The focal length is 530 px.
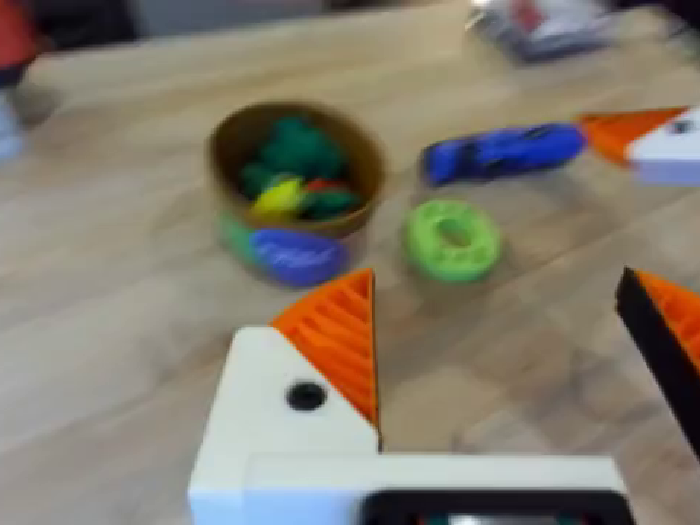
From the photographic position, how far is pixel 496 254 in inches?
20.25

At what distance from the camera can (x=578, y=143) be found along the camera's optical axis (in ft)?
1.923

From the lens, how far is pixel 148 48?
620 millimetres

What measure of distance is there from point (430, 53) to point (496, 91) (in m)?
0.104

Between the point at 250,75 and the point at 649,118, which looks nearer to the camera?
the point at 649,118

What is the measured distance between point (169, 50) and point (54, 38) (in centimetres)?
95.1

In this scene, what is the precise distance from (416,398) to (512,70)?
0.513 metres

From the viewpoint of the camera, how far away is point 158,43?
0.629m

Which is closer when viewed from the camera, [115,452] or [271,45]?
[115,452]

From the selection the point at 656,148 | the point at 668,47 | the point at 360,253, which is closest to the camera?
the point at 656,148

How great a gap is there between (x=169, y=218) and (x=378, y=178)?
0.192m

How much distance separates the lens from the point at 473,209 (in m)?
0.515

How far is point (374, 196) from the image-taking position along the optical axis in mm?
425

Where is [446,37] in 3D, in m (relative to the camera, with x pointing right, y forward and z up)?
(0.138, 0.749, 0.318)

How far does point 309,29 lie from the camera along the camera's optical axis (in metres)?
0.701

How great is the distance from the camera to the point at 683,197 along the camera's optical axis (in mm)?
616

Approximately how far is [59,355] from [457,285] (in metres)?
0.325

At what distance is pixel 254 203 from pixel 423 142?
26.7cm

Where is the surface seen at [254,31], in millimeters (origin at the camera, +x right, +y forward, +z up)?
(-119, 678, 291)

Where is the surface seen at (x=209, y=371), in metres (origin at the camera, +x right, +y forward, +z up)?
(-0.105, 0.402, -0.081)

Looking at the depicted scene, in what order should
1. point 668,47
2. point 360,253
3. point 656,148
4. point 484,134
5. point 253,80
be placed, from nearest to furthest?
point 656,148 → point 360,253 → point 484,134 → point 253,80 → point 668,47

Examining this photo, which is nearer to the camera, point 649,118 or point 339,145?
point 649,118

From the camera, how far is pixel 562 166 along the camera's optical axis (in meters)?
0.601
